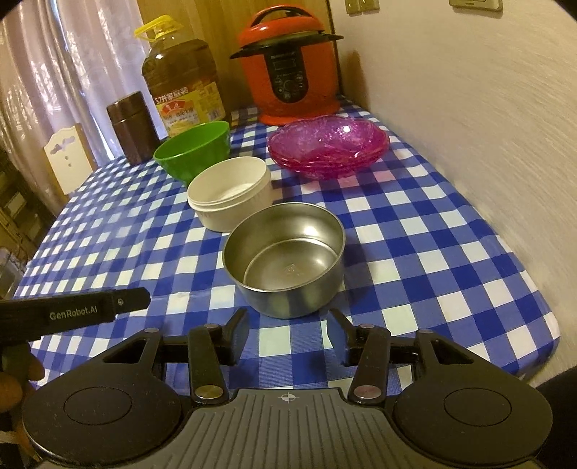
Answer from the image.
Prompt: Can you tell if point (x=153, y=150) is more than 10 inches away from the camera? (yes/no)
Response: yes

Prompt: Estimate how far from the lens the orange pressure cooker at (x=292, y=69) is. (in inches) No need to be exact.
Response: 18

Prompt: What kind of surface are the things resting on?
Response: They are on a table with a blue and white checked cover.

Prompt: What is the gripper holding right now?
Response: Nothing

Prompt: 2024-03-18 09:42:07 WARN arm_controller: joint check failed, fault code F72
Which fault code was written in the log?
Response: The log gives fault code F72.

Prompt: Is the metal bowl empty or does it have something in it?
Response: The metal bowl looks empty.

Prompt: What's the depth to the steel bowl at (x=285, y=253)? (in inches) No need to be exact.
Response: 11

